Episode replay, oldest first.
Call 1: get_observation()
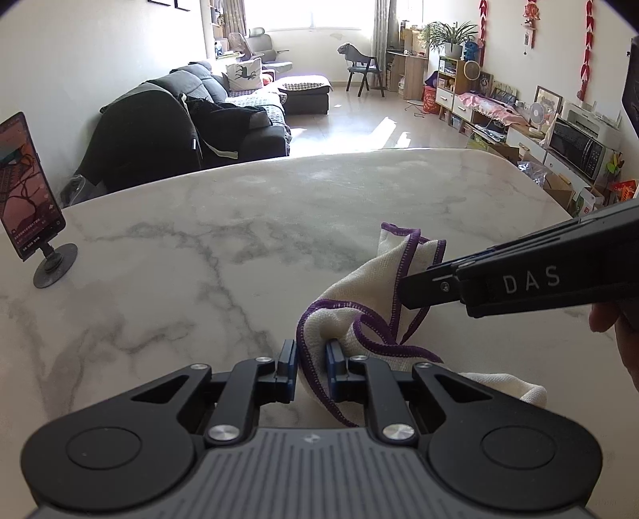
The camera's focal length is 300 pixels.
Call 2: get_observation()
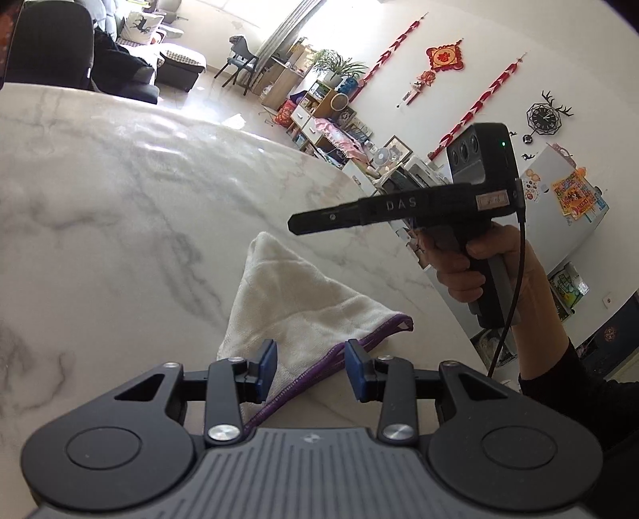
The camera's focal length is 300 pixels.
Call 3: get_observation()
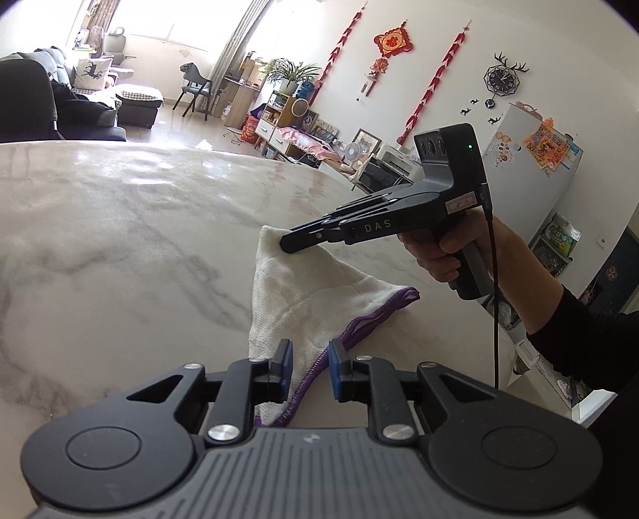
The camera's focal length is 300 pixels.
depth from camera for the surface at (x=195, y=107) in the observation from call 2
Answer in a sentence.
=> The surface at (x=195, y=107) in the observation from call 2 has a depth from the camera of 94 inches.
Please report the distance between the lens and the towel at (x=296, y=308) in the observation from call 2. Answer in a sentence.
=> The towel at (x=296, y=308) in the observation from call 2 lies at roughly 9 inches from the camera.
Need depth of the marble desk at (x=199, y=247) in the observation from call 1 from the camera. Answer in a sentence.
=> The z-distance from the camera to the marble desk at (x=199, y=247) in the observation from call 1 is 11 inches.
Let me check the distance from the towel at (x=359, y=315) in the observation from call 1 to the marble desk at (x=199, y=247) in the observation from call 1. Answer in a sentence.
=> The 3D distance between the towel at (x=359, y=315) in the observation from call 1 and the marble desk at (x=199, y=247) in the observation from call 1 comes to 8 inches.
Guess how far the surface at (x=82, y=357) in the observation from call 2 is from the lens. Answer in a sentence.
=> The camera sees the surface at (x=82, y=357) in the observation from call 2 at a depth of 5 inches.
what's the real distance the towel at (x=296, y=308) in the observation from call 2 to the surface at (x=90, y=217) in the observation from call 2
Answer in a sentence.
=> The segment joining the towel at (x=296, y=308) in the observation from call 2 and the surface at (x=90, y=217) in the observation from call 2 has a length of 7 inches.
